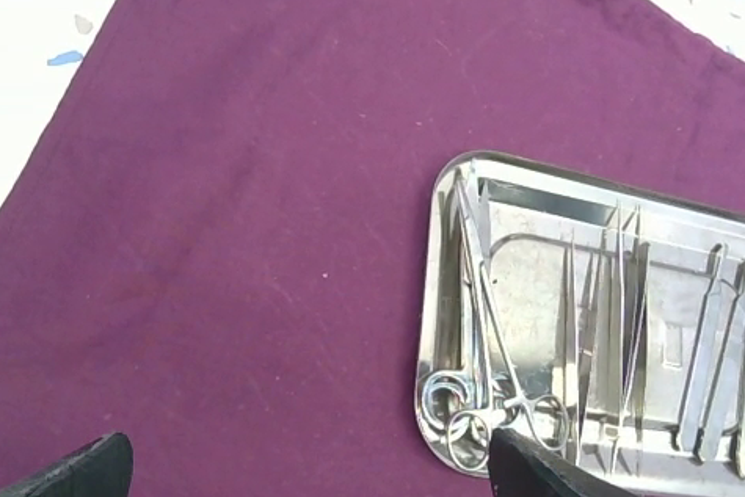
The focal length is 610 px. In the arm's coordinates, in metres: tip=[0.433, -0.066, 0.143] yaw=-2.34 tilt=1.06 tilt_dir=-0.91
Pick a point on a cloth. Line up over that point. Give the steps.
Cloth: at (196, 278)
Where the gripper would land: (252, 449)
Error right in the picture ≈ -0.028 m
Error up in the picture ≈ 0.076 m
Picture right, in the arm's axes = (cos(yaw), sin(yaw)) = (cos(-2.34), sin(-2.34)) = (-0.696, -0.718)
Picture up, in the arm's axes = (-sin(yaw), cos(yaw)) = (0.718, -0.696)
Move = error right * picture right + error up * picture up = -0.028 * (-0.696, -0.718) + 0.076 * (0.718, -0.696) = (0.074, -0.033) m
Goal = tip + move = (0.433, -0.066) + (0.074, -0.033) = (0.507, -0.099) m
Length of the move = sqrt(0.074^2 + (-0.033)^2) = 0.081 m
Lined up to begin with (within 0.02 m)? 0.081 >= 0.02, so no
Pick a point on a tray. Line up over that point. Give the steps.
Tray: at (545, 209)
Where the gripper would land: (252, 449)
Error right in the picture ≈ 0.153 m
Error up in the picture ≈ 0.130 m
Picture right, in the arm's axes = (cos(yaw), sin(yaw)) = (cos(-2.34), sin(-2.34)) = (-0.696, -0.718)
Picture up, in the arm's axes = (-sin(yaw), cos(yaw)) = (0.718, -0.696)
Move = error right * picture right + error up * picture up = 0.153 * (-0.696, -0.718) + 0.130 * (0.718, -0.696) = (-0.013, -0.200) m
Goal = tip + move = (0.433, -0.066) + (-0.013, -0.200) = (0.420, -0.266) m
Length of the move = sqrt((-0.013)^2 + (-0.200)^2) = 0.200 m
Lined up to begin with (within 0.02 m)? 0.200 >= 0.02, so no
